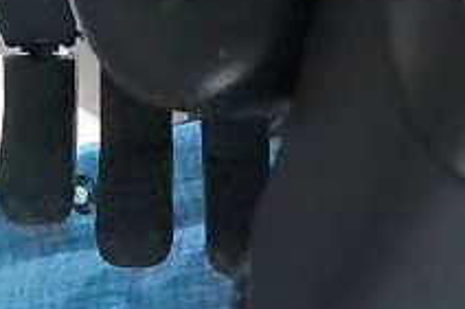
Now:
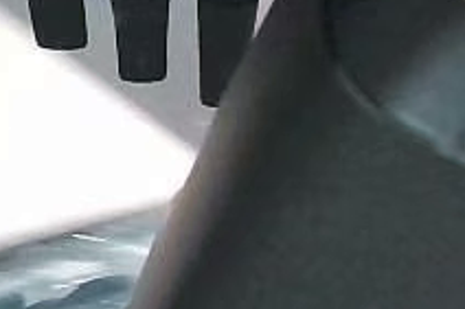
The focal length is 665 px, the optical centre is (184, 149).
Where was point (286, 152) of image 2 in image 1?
on the gripper
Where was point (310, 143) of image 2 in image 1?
on the gripper
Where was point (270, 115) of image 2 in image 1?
on the gripper
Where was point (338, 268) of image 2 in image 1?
on the gripper
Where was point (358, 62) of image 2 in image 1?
on the gripper
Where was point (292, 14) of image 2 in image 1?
on the gripper
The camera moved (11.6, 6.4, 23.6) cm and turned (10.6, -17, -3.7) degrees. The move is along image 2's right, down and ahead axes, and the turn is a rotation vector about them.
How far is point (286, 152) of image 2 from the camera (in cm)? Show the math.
Same point in image 1: it moves with the camera, so can't triangulate
Estimated depth ≈ 6.3 cm
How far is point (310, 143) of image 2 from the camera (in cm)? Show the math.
Same point in image 1: it moves with the camera, so can't triangulate
Estimated depth ≈ 6.1 cm
